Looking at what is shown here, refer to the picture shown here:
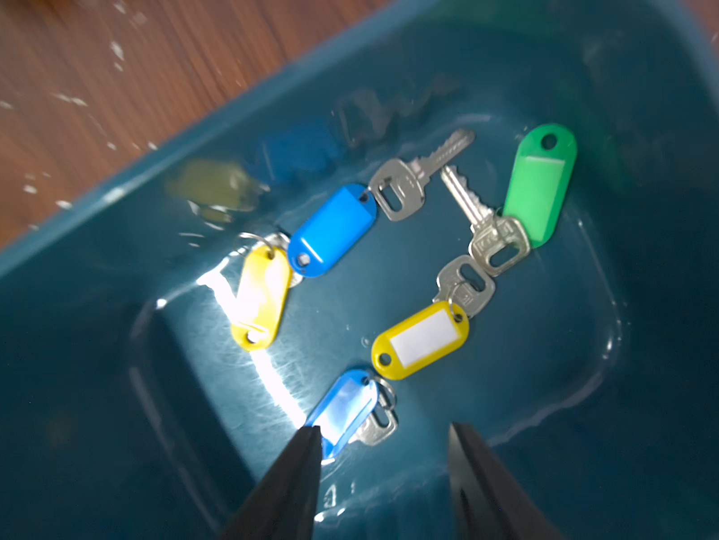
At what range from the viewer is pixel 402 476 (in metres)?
0.149

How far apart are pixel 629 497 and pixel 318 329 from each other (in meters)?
0.132

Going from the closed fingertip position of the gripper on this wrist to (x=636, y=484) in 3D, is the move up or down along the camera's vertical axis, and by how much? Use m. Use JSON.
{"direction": "down", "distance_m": 0.019}

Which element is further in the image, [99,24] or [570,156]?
[99,24]

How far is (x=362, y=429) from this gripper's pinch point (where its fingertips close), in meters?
0.060

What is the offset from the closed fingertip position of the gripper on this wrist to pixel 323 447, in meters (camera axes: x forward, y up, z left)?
(0.054, -0.030, 0.022)

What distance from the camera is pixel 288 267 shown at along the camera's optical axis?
0.479ft

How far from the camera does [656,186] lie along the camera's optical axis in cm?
9.8

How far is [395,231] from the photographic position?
0.147 metres

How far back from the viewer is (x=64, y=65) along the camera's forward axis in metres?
0.158

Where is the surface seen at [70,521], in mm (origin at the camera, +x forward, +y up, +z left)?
(112, -84, 103)

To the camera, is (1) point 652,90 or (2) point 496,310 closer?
(1) point 652,90

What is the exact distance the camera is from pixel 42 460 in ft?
0.371

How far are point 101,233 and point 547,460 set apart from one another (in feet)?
0.609

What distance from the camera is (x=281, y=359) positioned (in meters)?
0.152

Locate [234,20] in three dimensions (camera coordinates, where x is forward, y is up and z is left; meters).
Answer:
(0.153, 0.115, 0.062)

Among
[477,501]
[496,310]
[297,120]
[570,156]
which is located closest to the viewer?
[477,501]

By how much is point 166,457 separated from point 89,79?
177mm

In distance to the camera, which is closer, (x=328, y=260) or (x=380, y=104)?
(x=380, y=104)

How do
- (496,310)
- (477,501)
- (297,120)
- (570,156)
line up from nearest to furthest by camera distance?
(477,501) < (297,120) < (570,156) < (496,310)

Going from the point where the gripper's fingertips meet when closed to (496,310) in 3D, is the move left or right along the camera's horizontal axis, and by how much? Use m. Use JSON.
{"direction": "right", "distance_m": 0.062}

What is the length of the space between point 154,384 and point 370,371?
0.107 meters

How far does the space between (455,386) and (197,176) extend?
13.7cm

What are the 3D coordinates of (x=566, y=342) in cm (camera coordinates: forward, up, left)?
(14.2, -3.3, -10.1)

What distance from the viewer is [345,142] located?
12.4 cm

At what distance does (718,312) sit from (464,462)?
0.097m

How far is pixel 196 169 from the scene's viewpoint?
9.5cm
